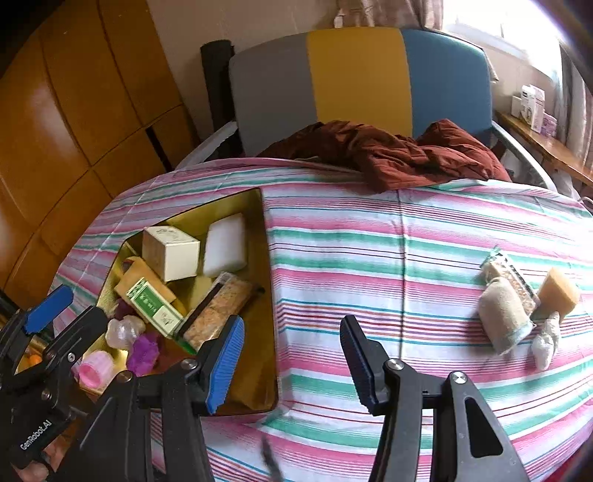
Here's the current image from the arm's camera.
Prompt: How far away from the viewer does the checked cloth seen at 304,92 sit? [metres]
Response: Checked cloth not found.

